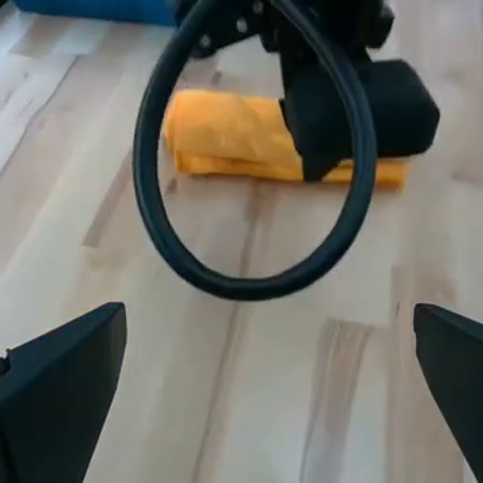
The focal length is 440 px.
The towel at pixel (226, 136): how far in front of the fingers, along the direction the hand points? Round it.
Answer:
0.24 m or so.
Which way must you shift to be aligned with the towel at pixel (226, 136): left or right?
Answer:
The answer is left.
